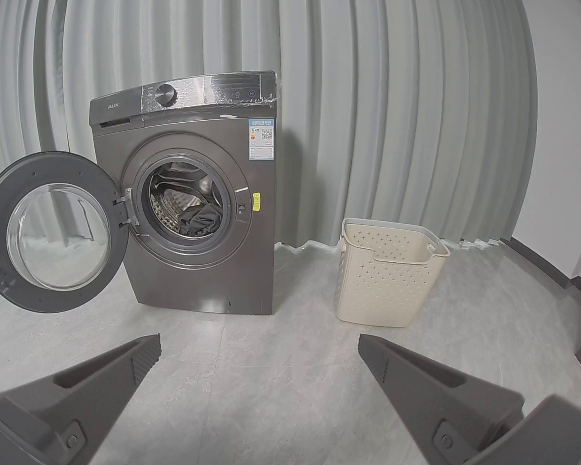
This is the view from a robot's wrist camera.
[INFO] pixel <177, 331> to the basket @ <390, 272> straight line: 81.5cm
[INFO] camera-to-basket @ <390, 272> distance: 71.0cm
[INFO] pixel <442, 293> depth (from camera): 101.1cm
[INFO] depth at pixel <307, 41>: 84.1cm
